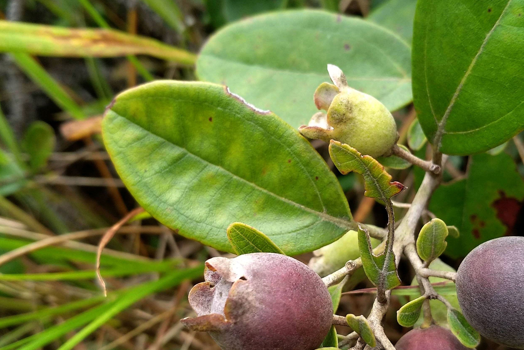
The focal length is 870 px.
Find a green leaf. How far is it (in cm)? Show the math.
Pixel: (221, 167)
Opposite edges: (106, 114), (350, 225)
Size in pixels = sqrt((350 - 106)**2 + (225 - 114)**2) = 268 px
Real size ~ 3.5 cm
Distance from the camera = focal length * real size / size in pixels = 870 * 3.5 / 268 = 11.4 cm
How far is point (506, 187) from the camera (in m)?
0.135
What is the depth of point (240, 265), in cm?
9.1
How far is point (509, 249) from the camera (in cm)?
9.5
